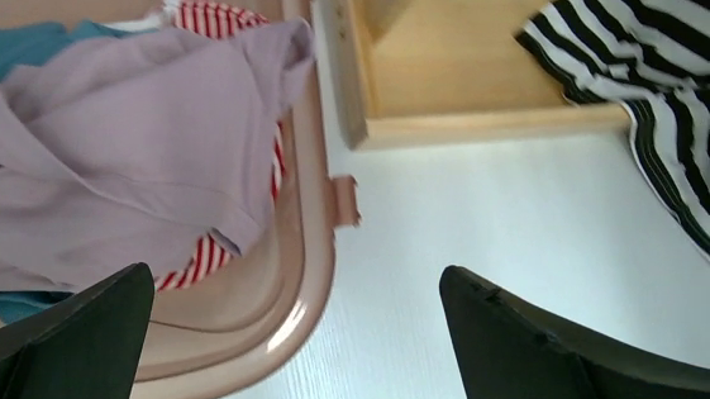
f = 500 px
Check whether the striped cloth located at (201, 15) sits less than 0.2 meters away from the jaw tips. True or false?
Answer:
False
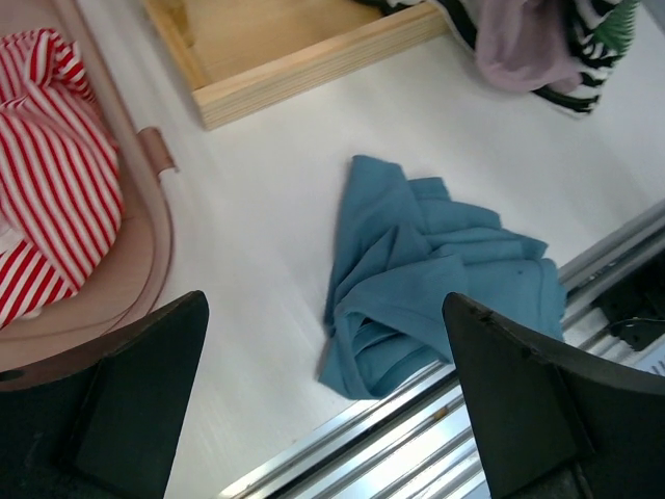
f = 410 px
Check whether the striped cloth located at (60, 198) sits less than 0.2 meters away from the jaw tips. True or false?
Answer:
False
